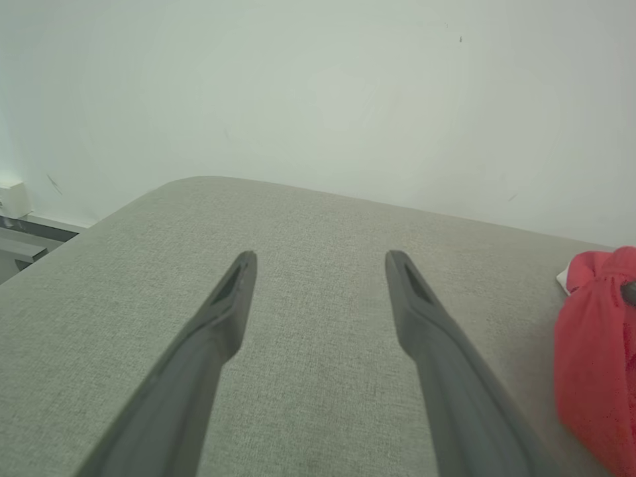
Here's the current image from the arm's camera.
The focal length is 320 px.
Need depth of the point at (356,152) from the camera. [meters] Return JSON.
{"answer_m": 0.644}
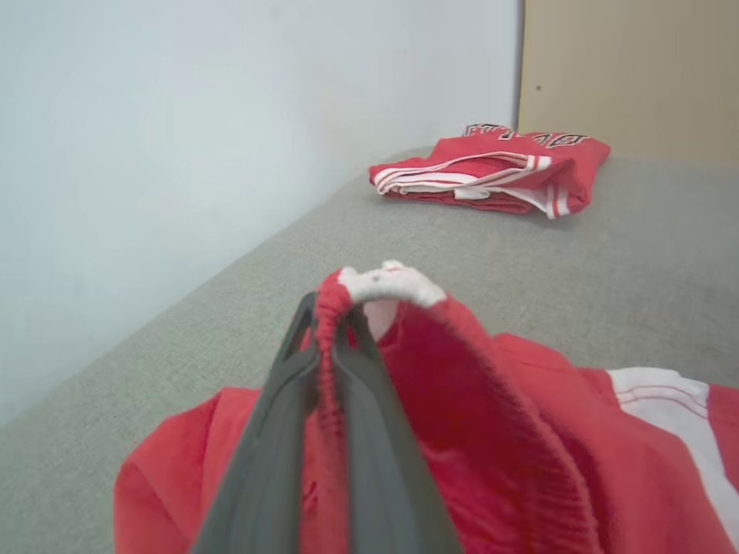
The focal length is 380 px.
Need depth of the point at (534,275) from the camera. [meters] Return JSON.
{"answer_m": 0.281}
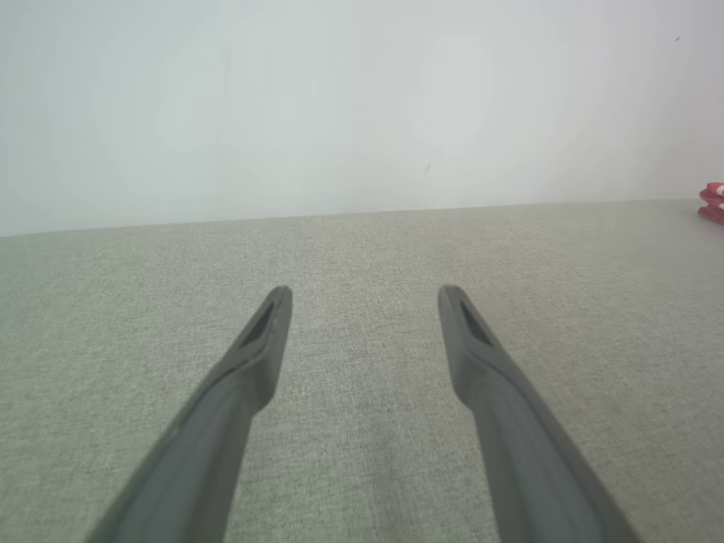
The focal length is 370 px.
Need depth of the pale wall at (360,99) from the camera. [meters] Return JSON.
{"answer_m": 0.499}
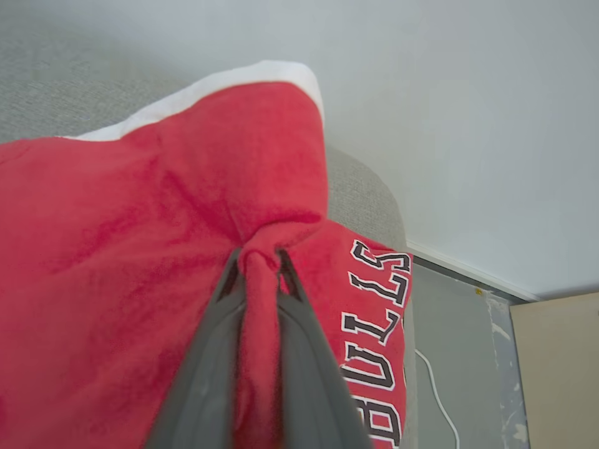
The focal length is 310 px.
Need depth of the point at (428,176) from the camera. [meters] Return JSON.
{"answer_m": 0.495}
